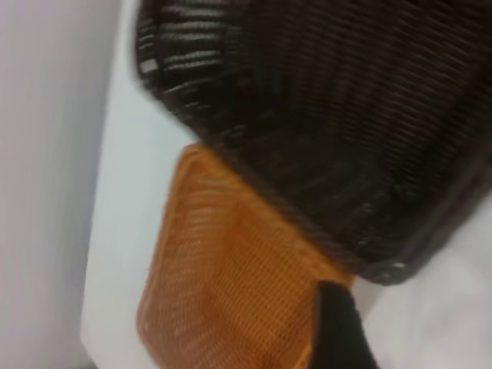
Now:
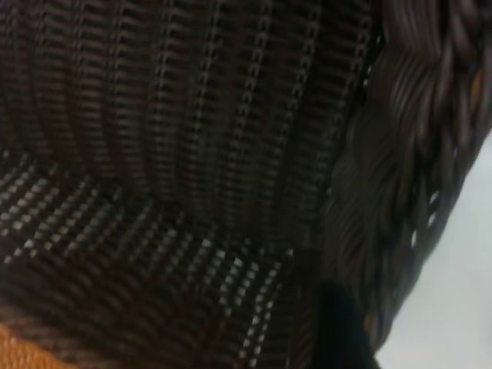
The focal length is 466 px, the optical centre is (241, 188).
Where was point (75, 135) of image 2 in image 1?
[290, 89]
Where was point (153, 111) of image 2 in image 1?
[350, 83]
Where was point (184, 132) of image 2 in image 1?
[367, 100]
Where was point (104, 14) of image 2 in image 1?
[339, 14]
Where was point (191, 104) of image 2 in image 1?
[378, 82]
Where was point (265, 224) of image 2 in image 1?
[405, 174]
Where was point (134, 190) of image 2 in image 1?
[318, 133]
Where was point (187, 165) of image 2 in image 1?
[361, 123]
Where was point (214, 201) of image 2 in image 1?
[372, 151]
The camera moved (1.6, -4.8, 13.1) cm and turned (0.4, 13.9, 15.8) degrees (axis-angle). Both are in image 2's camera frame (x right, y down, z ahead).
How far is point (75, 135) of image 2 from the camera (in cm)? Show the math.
Match in image 1: (290, 89)
Lens distortion: small
Corrected for the turn = (290, 89) rotated by (-0.4, -13.9, -15.8) degrees = (149, 97)
Disparity in x = 149 − 75 = 74 px
Pixels from centre = 149 − 241 = -92 px
Depth = (focal length × move right − pixels from centre × move ahead) ÷ disparity = (466 × 1.6 − (-92) × 13.1) ÷ 74 = (745.6 − (-1205.2)) ÷ 74 = 1950.8 ÷ 74 = 26.4 cm
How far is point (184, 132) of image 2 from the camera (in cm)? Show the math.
Match in image 1: (367, 100)
Lens distortion: small
Corrected for the turn = (367, 100) rotated by (-0.4, -13.9, -15.8) degrees = (225, 91)
Disparity in x = 225 − 184 = 41 px
Pixels from centre = 225 − 241 = -16 px
Depth = (focal length × move right − pixels from centre × move ahead) ÷ disparity = (466 × 1.6 − (-16) × 13.1) ÷ 41 = (745.6 − (-209.6)) ÷ 41 = 955.2 ÷ 41 = 23.3 cm
